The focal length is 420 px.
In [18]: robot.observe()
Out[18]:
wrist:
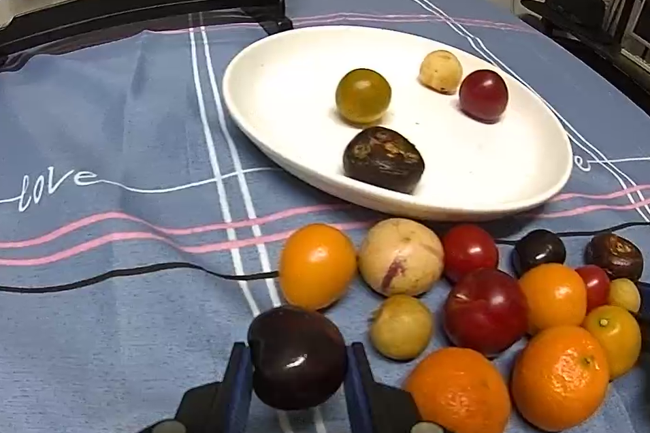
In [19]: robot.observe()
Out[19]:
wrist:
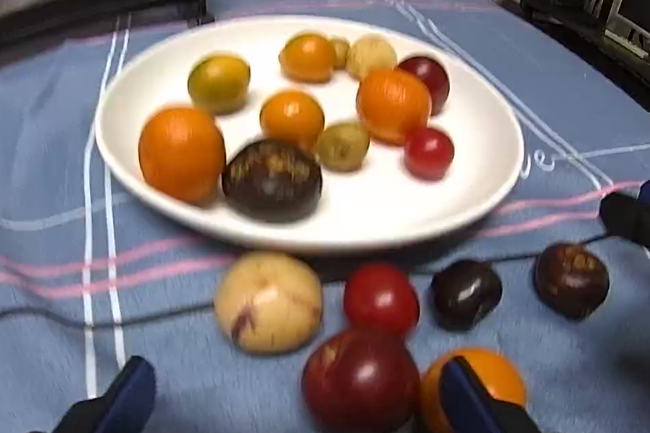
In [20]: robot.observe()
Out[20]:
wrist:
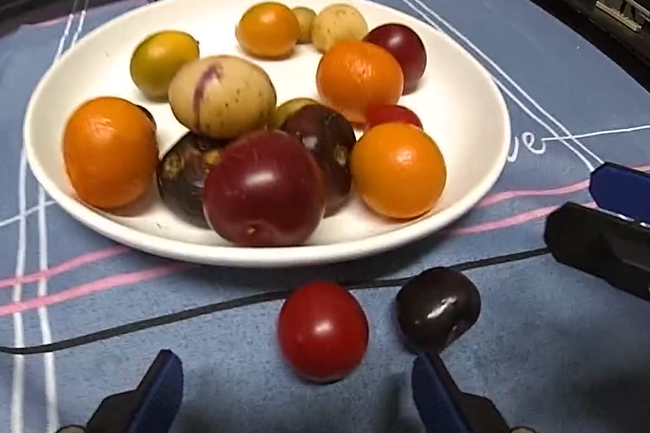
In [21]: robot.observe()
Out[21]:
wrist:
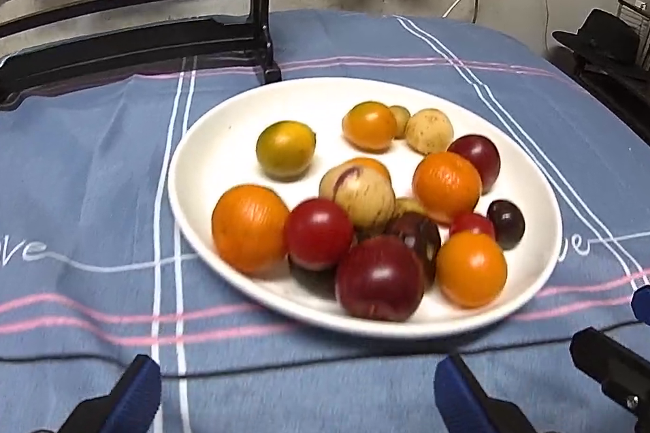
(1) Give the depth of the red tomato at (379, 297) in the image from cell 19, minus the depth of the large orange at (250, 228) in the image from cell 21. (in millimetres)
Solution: -43 millimeters
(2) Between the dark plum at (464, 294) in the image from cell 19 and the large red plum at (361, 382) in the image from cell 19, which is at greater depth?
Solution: The dark plum
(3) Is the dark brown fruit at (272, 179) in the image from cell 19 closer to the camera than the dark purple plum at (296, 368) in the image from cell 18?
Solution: No
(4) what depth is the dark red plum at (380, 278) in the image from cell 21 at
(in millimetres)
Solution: 169 millimeters
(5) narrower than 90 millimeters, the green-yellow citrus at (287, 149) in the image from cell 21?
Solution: Yes
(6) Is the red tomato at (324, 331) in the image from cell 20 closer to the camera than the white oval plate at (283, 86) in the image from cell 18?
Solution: Yes
